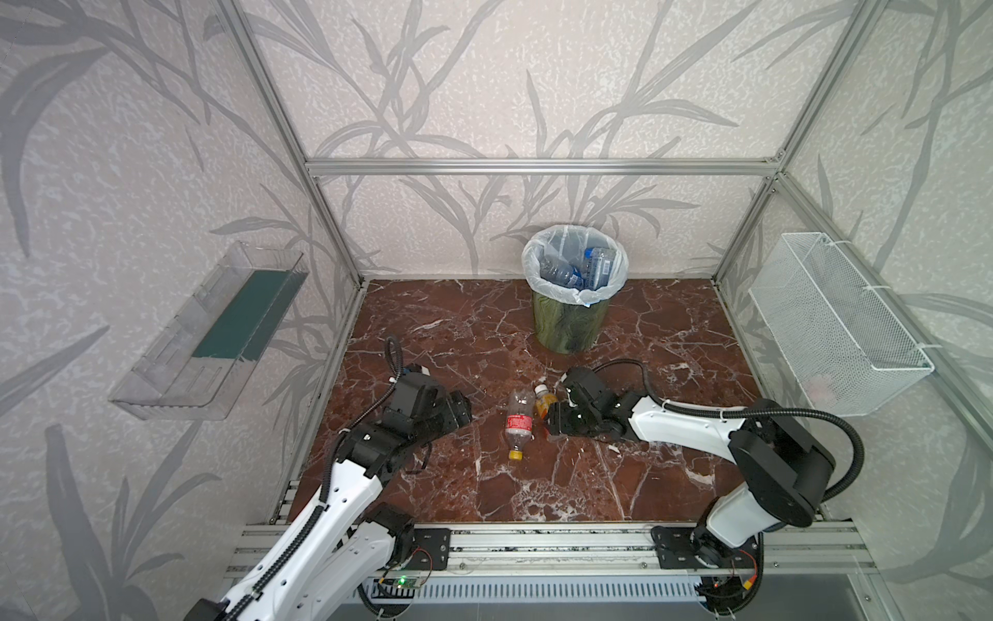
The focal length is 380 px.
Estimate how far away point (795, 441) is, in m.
0.471
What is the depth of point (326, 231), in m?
1.093
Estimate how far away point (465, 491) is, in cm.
82.8
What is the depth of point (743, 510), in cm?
55.2
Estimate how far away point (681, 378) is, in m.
1.012
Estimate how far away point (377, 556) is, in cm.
60.8
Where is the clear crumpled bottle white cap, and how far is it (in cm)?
(553, 267), 97.8 cm
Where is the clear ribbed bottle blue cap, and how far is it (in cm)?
(601, 260), 91.3 cm
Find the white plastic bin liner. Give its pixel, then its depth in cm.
(573, 238), 98.8 cm
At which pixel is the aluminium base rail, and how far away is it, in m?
(438, 562), 0.733 m
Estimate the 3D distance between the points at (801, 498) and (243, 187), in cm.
107.5
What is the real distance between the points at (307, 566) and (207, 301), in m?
0.517
